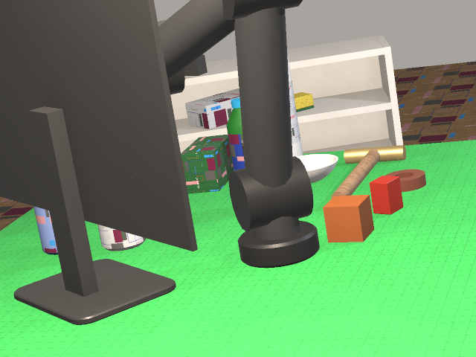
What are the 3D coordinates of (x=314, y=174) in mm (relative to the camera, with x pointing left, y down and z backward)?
(-135, -7, -2183)

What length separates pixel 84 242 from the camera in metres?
1.770

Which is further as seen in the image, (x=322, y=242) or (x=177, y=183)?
(x=322, y=242)

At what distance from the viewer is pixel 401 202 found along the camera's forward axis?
6.485 ft

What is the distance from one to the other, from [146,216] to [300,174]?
0.921ft

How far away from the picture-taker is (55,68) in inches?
67.41

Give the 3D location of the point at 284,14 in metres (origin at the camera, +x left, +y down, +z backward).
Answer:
(-0.063, -0.221, -1.684)

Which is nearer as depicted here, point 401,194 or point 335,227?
point 335,227

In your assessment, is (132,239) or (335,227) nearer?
(335,227)

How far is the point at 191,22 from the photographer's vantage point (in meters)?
1.715

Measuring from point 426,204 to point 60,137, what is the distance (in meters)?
0.608

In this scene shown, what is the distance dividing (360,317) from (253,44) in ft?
1.292

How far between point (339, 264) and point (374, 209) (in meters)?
0.228

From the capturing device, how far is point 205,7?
66.61 inches

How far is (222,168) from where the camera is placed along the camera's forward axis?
228.4cm

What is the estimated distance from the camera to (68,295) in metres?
1.796

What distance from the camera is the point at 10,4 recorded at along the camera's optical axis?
69.72 inches
